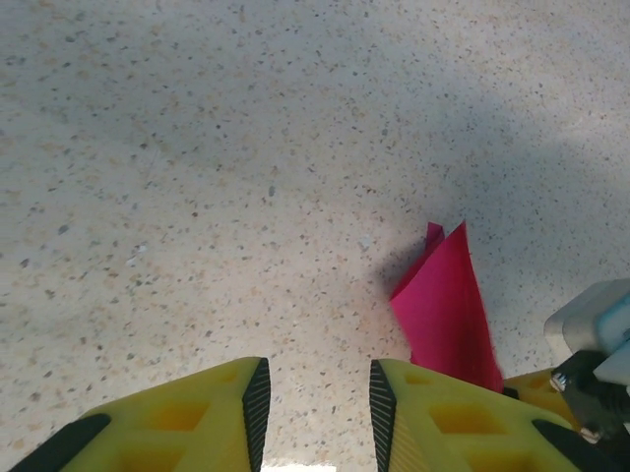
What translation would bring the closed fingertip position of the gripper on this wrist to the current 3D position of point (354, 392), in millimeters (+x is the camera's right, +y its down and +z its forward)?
(22, 56, 126)

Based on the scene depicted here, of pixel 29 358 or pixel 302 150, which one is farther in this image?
pixel 302 150

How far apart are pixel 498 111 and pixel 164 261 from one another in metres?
0.258

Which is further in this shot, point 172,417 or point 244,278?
point 244,278

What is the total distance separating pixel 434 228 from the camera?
0.827ft

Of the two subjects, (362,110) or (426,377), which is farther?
(362,110)

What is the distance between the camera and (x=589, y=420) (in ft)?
0.443

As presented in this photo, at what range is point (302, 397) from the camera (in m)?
0.204

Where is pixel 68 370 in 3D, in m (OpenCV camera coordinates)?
(-0.102, 0.056, 0.157)

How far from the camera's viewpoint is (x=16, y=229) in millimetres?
152

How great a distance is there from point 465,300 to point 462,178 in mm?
84

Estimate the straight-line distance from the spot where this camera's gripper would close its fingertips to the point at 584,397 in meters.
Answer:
0.100

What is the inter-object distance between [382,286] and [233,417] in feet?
0.580

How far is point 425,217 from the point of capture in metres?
0.249

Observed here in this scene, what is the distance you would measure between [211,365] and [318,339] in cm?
5.8

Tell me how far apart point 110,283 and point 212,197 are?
0.060 meters

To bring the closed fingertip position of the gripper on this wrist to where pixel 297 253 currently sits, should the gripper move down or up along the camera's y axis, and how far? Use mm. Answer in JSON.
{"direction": "up", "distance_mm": 25}

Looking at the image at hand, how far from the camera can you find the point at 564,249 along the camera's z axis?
12.45 inches

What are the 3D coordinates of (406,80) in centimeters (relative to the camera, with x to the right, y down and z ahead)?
(5.9, -10.1, 24.8)

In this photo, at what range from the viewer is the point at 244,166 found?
0.196m

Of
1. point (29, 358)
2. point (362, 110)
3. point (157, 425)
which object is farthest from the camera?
point (362, 110)

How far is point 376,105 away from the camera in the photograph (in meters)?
0.236

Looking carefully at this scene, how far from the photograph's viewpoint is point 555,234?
0.312 metres

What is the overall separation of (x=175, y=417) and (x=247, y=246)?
0.421ft

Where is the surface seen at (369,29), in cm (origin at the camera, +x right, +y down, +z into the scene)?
(3.4, -12.8, 23.6)

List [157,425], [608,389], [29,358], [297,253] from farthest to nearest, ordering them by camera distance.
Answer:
[297,253] > [29,358] > [608,389] > [157,425]

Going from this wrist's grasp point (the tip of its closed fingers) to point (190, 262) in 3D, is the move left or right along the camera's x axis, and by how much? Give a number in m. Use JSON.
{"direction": "left", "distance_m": 0.060}
